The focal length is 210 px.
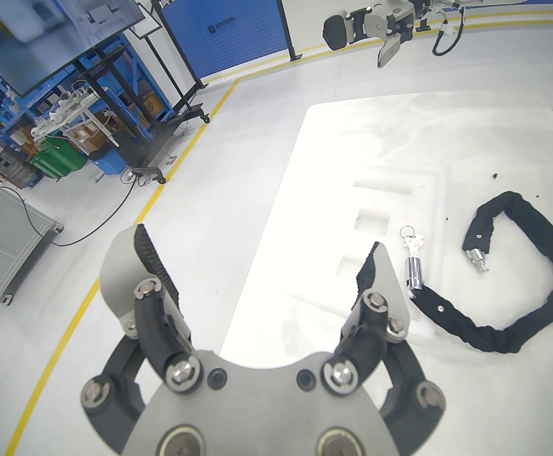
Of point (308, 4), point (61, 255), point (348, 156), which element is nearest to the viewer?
point (348, 156)

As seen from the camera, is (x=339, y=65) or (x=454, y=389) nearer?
(x=454, y=389)

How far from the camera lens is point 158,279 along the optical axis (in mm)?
82

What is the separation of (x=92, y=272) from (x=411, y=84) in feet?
9.490

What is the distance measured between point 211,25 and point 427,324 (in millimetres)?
3655

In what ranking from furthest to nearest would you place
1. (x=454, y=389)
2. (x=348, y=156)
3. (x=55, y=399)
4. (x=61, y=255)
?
1. (x=61, y=255)
2. (x=55, y=399)
3. (x=348, y=156)
4. (x=454, y=389)

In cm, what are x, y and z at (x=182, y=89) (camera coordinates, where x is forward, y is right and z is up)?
(298.4, -139.2, 206.4)

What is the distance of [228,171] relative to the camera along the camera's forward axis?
65.85 inches

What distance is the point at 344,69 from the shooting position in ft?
6.889

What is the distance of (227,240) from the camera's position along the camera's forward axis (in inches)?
49.81

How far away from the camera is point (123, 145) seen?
1.812 meters

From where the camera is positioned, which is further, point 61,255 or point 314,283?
point 61,255

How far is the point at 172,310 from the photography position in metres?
0.079

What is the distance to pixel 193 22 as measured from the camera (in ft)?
8.217

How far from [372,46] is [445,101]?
2422 millimetres

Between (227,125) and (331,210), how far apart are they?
2.161 meters

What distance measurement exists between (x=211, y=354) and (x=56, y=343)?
1.977 meters

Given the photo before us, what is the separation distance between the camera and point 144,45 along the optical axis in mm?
2323

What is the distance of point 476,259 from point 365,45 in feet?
9.693

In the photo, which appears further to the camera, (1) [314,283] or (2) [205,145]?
(2) [205,145]

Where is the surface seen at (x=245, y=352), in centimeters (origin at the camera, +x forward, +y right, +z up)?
(31.4, -4.8, -19.3)

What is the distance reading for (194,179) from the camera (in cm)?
176.7

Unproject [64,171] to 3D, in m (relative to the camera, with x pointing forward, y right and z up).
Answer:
(2.993, -3.399, 0.922)
